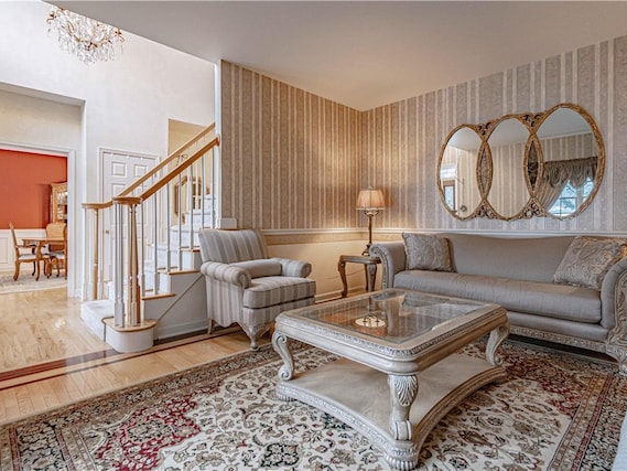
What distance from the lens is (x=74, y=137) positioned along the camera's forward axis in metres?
4.96

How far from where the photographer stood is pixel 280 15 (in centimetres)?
266

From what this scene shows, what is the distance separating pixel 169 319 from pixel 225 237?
2.82 ft

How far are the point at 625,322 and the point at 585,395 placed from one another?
26.0 inches

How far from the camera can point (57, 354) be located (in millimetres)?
2566

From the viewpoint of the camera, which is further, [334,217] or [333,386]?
[334,217]

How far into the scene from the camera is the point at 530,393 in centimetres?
191

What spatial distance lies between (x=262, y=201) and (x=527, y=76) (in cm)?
298

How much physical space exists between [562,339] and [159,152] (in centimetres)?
546

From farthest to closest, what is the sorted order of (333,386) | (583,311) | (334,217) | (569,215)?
(334,217) > (569,215) > (583,311) > (333,386)

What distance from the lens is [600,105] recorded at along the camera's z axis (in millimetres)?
3013

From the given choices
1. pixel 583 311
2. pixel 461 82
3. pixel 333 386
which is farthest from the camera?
pixel 461 82

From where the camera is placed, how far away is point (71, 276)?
4695mm

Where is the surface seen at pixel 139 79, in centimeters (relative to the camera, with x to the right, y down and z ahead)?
(-260, -232, 513)

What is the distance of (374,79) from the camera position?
380 centimetres

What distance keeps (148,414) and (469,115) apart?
4.00m

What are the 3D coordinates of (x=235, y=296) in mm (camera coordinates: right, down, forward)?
(-631, 489, 2767)

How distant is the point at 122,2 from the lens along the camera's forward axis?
2.48 meters

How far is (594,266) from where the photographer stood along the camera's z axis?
254 centimetres

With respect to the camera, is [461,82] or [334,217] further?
[334,217]

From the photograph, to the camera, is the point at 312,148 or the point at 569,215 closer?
the point at 569,215

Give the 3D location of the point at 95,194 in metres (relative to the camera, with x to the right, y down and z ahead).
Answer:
(-3.06, -0.57, 4.82)

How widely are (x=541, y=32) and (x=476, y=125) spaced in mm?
1030
